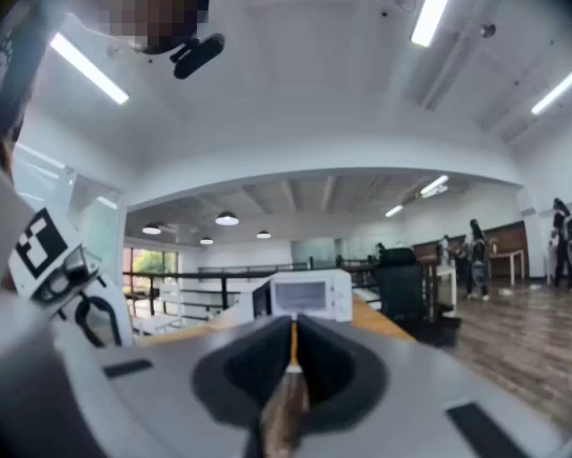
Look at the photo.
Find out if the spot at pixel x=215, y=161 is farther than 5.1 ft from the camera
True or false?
True.
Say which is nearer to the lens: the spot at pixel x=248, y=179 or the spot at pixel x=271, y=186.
The spot at pixel x=248, y=179.
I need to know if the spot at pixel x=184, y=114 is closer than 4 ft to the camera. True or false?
False.
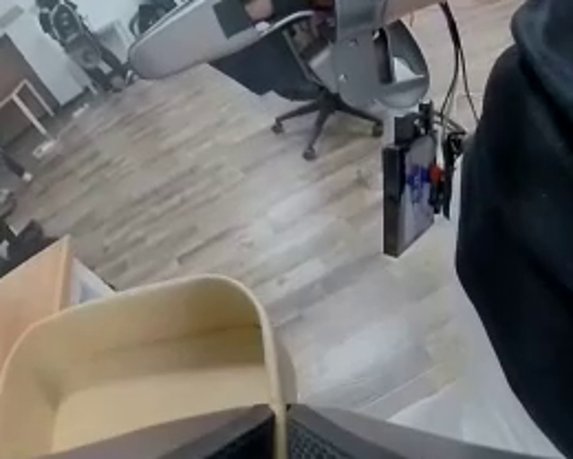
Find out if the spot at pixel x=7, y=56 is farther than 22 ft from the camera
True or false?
False.
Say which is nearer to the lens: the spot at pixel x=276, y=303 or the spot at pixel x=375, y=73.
The spot at pixel x=375, y=73.
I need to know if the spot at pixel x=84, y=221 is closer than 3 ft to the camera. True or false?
False.
